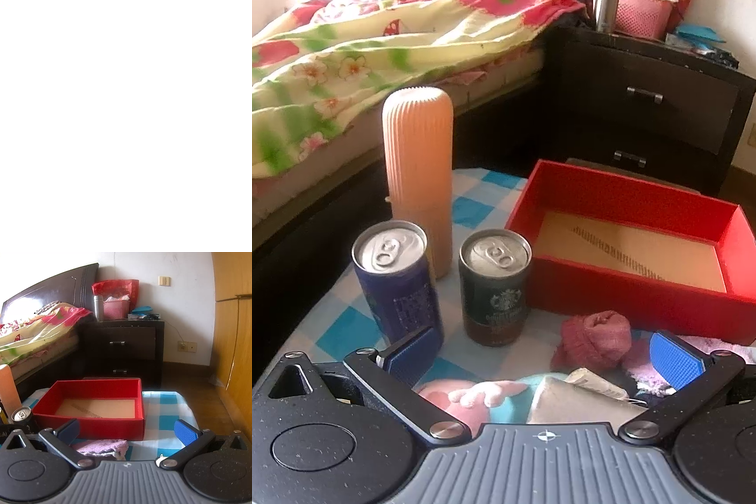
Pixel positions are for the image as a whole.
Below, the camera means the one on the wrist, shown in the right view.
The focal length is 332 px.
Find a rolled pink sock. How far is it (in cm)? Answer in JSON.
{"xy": [594, 340], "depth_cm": 24.9}
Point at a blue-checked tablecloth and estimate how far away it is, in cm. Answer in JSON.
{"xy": [477, 214], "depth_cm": 42.4}
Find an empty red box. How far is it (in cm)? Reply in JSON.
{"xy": [640, 245], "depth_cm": 41.2}
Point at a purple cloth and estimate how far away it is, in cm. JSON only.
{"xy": [640, 371], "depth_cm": 23.7}
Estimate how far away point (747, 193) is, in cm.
112.3
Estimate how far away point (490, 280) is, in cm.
22.6
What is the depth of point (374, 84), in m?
0.35
